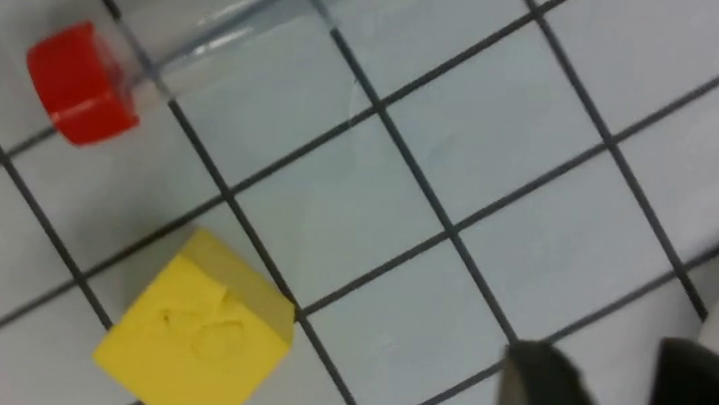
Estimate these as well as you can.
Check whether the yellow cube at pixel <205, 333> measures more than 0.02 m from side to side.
yes
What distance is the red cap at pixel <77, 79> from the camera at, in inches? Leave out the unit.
7.9
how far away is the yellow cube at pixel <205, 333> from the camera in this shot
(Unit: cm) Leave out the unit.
19.4
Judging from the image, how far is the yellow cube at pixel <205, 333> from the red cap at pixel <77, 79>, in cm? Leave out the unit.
7.0
